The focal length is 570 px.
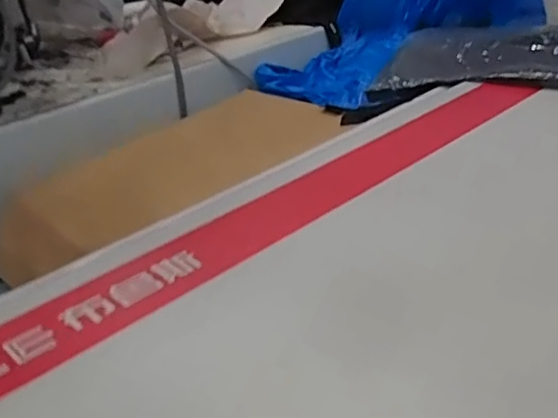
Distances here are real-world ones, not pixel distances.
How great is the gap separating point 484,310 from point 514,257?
0.053 meters

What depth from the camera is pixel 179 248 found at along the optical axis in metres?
0.394

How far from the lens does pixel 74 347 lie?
327mm

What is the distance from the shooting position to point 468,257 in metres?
0.378

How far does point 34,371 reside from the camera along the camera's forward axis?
1.034ft

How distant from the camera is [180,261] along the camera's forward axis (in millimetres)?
381

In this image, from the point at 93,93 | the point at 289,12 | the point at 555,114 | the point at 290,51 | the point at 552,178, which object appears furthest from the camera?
the point at 289,12

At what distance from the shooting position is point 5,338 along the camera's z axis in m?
0.342

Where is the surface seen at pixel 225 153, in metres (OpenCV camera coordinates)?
(-0.054, -0.062, 0.699)

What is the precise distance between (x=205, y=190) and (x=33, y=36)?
419mm

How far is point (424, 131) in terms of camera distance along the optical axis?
1.672ft

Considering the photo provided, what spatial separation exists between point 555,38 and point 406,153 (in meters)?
0.255

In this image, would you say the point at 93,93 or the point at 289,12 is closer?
the point at 93,93

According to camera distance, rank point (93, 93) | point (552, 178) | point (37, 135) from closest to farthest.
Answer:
point (552, 178), point (37, 135), point (93, 93)

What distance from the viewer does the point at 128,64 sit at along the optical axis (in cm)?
81.1

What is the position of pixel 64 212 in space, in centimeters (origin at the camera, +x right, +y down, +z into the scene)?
(-20.8, 0.7, 64.4)

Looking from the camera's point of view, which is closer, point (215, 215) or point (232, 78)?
point (215, 215)

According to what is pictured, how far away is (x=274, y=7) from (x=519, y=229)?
2.280 feet

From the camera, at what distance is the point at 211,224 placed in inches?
16.29

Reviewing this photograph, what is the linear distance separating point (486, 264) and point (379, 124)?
0.219 meters

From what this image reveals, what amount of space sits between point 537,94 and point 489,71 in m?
0.071

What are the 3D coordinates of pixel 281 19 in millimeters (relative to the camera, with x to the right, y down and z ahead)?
(14, -300, 966)

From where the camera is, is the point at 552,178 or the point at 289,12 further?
the point at 289,12
